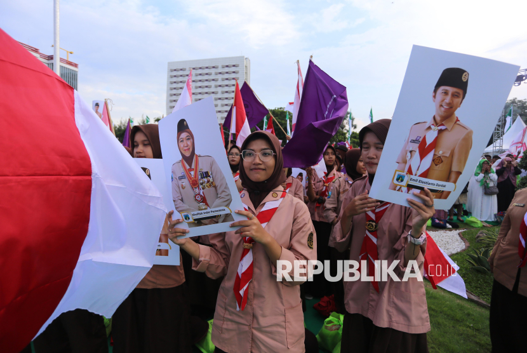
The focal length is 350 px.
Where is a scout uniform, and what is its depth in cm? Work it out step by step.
Pixel: (390, 291)
Opposite edges: (362, 177), (416, 350)
Span in the image = √((416 - 362)² + (350 - 177)²) = 181 px
Physical span ≈ 64.6 cm
Depth = focal length × physical span / span in the image = 350 × 64.6 / 181 = 124.9 cm
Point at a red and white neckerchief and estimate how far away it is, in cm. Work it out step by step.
Pixel: (247, 253)
Opposite edges: (236, 309), (283, 191)
Span in the image = √((283 - 236)² + (309 - 191)²) = 127 px
Physical span ≈ 43.5 cm
Depth = focal length × physical span / span in the image = 350 × 43.5 / 127 = 119.9 cm
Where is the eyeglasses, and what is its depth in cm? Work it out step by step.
Pixel: (261, 154)
Opposite edges: (241, 155), (275, 153)
Span in the image = √((275 - 241)² + (155 - 153)²) = 34 px
Physical span ≈ 12.6 cm
Depth = focal length × physical span / span in the image = 350 × 12.6 / 34 = 129.7 cm
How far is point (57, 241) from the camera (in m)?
0.69
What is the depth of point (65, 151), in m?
0.73
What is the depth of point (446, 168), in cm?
101.0
